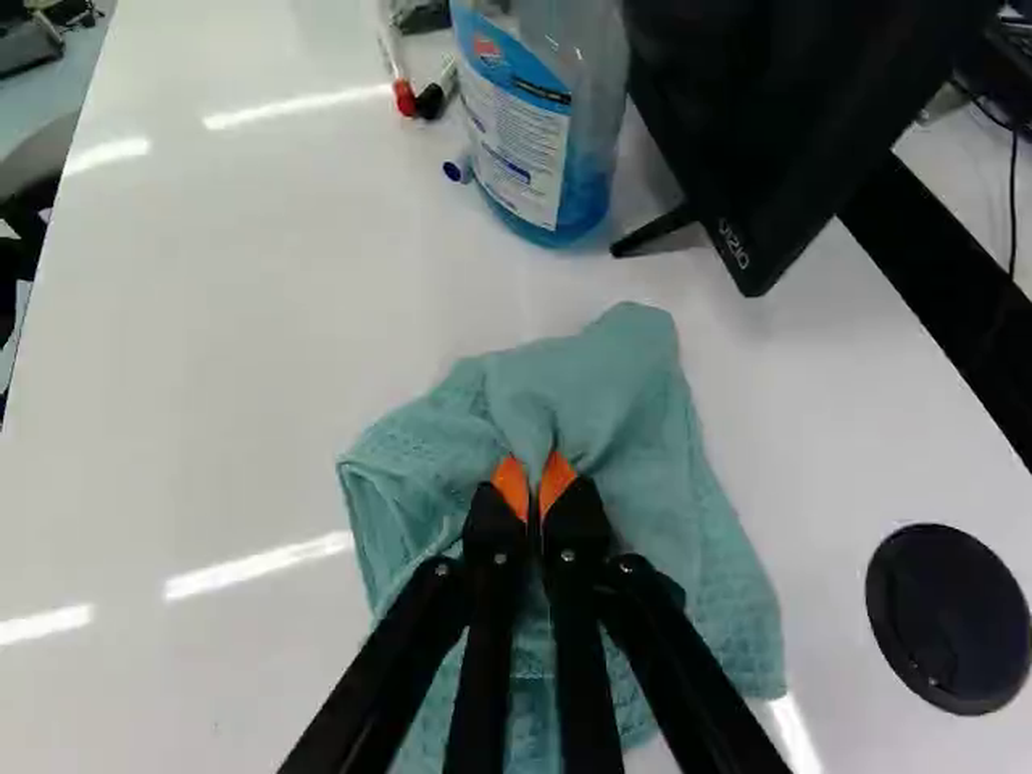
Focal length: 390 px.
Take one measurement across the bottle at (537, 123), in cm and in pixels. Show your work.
Physical span ≈ 9.2 cm
Opposite edges: (466, 123), (621, 123)
Apparent span = 621 - 466 = 155 px
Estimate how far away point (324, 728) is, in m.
0.082
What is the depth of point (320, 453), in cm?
21.5
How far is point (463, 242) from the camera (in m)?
0.276
